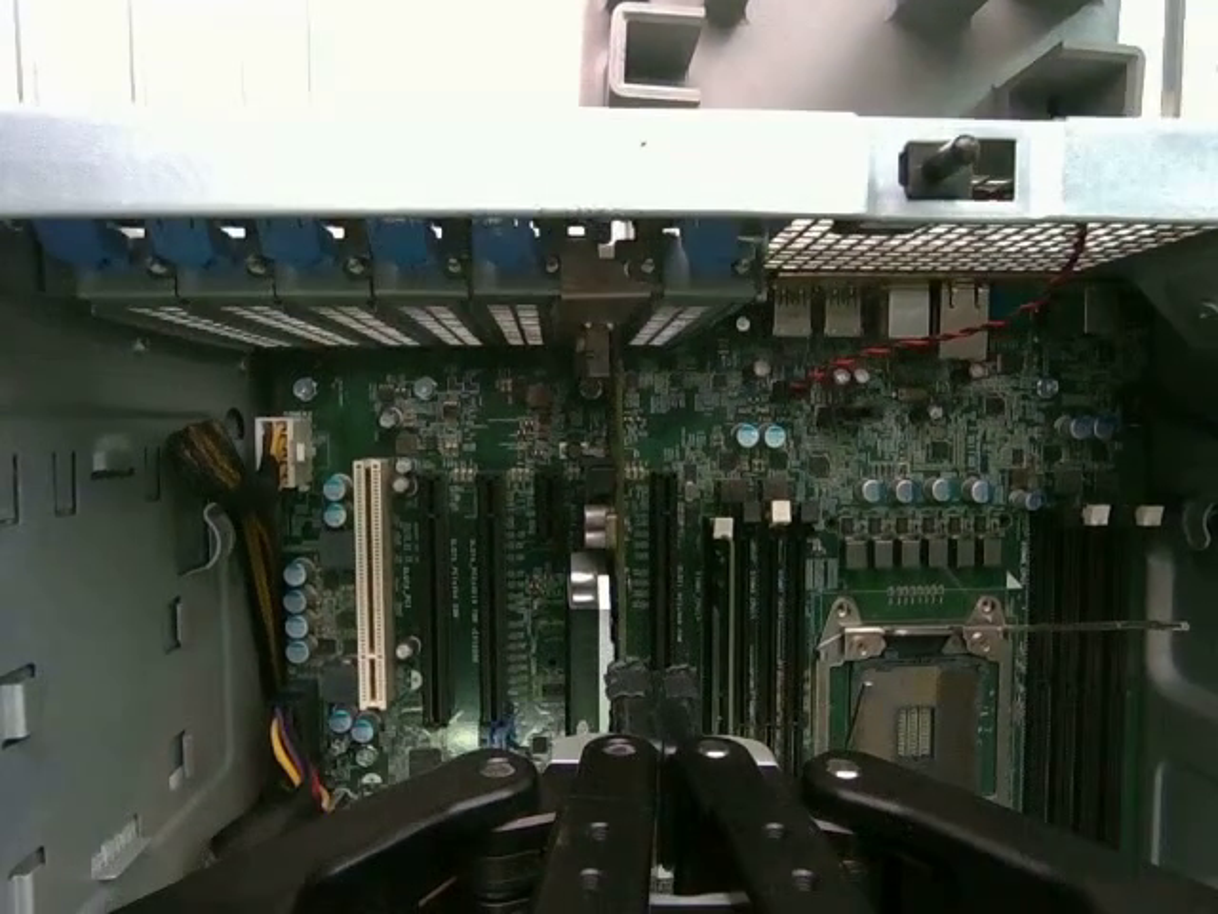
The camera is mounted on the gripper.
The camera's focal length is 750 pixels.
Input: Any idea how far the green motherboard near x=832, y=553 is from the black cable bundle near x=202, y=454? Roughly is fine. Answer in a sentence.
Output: Measured point to point, the green motherboard near x=832, y=553 and the black cable bundle near x=202, y=454 are 209 millimeters apart.
